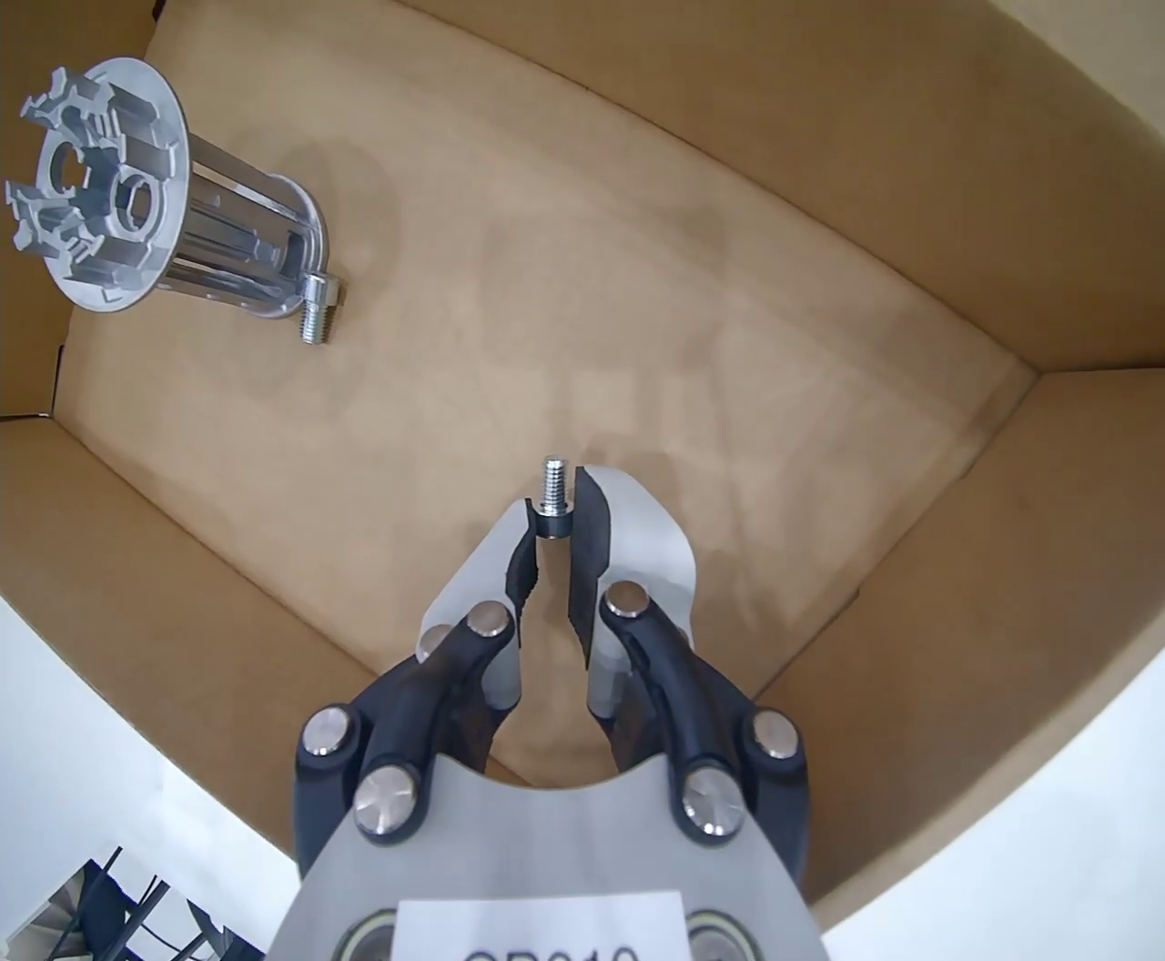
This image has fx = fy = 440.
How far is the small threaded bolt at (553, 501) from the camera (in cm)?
11.8
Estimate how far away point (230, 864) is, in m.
0.222
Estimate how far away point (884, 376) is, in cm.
11.0
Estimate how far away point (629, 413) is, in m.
0.125
